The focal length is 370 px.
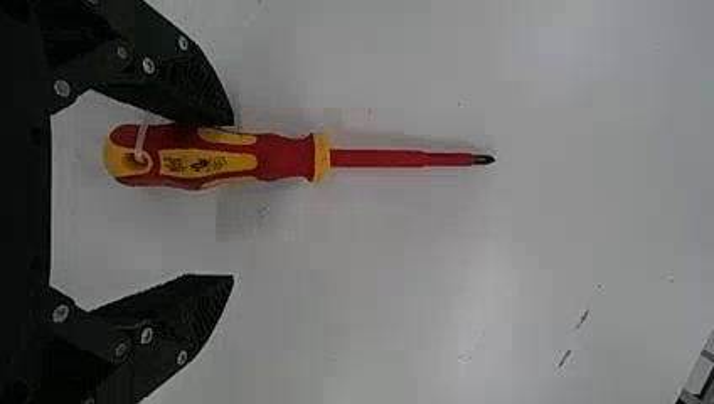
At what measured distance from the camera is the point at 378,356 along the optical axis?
0.254 meters

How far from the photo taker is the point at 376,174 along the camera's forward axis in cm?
21.3

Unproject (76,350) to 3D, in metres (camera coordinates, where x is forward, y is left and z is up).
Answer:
(0.097, 0.076, -0.041)

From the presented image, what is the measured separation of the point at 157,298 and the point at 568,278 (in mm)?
263

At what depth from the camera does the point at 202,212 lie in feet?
0.658

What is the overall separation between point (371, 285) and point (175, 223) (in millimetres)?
122

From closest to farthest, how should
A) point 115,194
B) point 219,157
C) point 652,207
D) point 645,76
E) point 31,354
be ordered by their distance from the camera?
point 31,354, point 219,157, point 115,194, point 645,76, point 652,207

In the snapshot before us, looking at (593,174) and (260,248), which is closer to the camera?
(260,248)

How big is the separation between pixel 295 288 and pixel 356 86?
0.411ft

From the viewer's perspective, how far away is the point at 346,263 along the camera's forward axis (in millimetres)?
227

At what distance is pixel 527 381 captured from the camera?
290mm

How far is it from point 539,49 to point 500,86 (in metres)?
0.030

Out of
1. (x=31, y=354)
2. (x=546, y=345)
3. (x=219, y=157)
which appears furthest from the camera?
(x=546, y=345)

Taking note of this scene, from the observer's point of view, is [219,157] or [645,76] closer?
[219,157]

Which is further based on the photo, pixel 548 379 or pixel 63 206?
pixel 548 379

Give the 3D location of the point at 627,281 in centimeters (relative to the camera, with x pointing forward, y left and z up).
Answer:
(27.7, -20.7, -6.3)

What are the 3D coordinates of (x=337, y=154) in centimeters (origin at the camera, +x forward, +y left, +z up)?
(18.8, 1.0, 2.4)

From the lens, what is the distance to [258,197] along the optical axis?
20.4 centimetres

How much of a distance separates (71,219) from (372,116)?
16.8 centimetres

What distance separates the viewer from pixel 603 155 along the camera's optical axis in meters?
0.238

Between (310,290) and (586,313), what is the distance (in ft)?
0.704

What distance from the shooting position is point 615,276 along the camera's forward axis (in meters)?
0.273

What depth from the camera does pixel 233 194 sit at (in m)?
0.201
